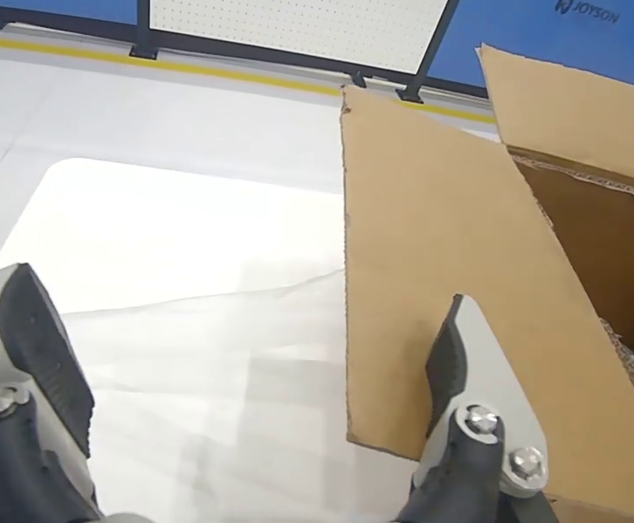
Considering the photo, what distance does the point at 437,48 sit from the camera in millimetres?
2385

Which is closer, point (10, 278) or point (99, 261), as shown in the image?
point (10, 278)

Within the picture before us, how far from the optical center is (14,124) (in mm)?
1405

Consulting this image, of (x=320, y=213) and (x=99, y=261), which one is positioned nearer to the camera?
(x=99, y=261)

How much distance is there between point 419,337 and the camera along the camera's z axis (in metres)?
0.143

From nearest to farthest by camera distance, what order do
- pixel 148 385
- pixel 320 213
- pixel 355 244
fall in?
1. pixel 355 244
2. pixel 148 385
3. pixel 320 213

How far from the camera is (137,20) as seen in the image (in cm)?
198.4

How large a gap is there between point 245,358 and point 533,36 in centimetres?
273.5

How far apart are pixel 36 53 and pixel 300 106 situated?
1302 millimetres

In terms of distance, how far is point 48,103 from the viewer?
1.558 metres

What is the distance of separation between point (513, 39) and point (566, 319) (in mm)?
2714

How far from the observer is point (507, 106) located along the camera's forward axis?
12.77 inches

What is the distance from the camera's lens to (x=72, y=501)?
0.061 m

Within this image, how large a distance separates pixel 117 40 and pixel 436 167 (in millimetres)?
2383

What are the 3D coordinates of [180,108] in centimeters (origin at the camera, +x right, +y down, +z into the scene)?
(-59.7, -68.2, 179.6)

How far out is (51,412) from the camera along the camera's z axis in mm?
74

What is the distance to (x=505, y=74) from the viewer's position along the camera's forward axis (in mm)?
348

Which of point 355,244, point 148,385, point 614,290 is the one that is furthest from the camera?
point 614,290

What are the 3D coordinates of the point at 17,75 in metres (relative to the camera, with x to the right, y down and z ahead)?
(-1.300, -0.827, 1.632)

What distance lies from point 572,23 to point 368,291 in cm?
290.5

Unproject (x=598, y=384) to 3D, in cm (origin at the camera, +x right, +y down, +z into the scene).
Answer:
(9.7, 4.3, 15.6)

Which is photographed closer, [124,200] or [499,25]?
[124,200]

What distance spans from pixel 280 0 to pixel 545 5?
135.9 centimetres
